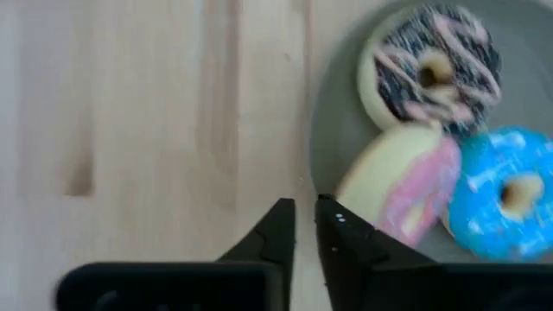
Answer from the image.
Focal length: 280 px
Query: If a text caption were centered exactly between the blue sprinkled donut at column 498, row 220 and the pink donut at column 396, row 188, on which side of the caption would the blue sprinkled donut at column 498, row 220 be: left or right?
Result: right
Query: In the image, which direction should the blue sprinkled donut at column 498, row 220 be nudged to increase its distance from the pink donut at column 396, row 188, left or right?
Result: right
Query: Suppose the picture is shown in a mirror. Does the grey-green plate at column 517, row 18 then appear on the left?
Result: yes
